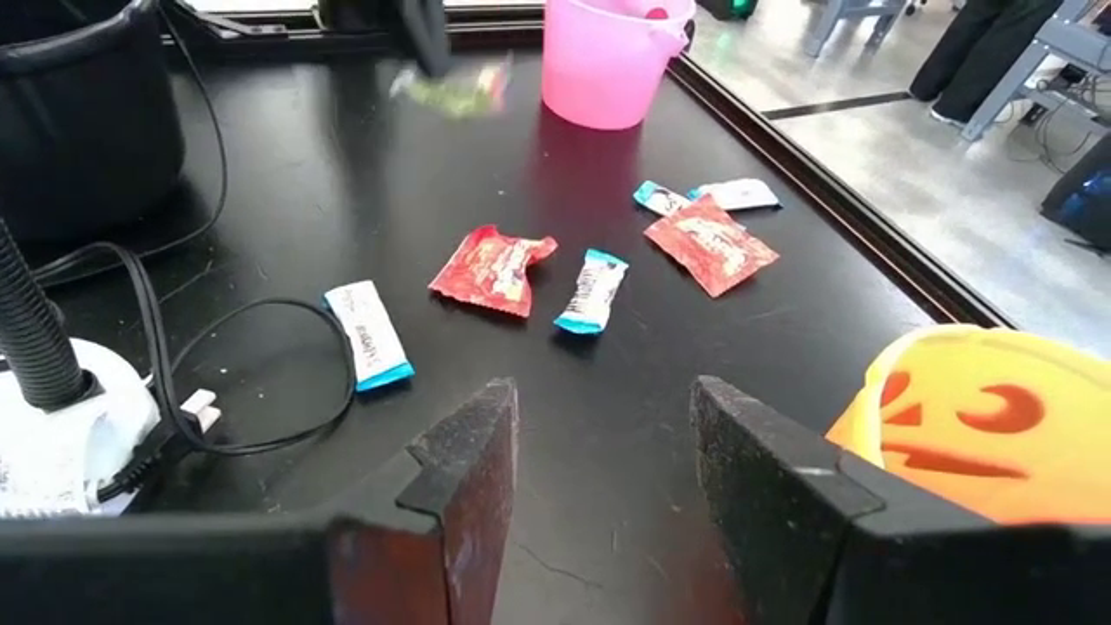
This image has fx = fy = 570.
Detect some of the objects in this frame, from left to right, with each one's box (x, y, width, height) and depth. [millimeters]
- black bucket: [0, 0, 184, 241]; 325 mm
- white lamp base: [0, 339, 158, 178]; 232 mm
- blue and white candy packet: [325, 281, 90, 110]; 334 mm
- red candy packet: [429, 226, 128, 92]; 398 mm
- pink bucket: [542, 0, 154, 130]; 513 mm
- blue and white candy packet: [554, 248, 74, 87]; 384 mm
- blue and white candy packet: [634, 181, 59, 36]; 501 mm
- red candy packet: [644, 198, 134, 99]; 453 mm
- blue and white candy packet: [687, 179, 92, 33]; 523 mm
- orange pumpkin bucket: [826, 325, 285, 199]; 279 mm

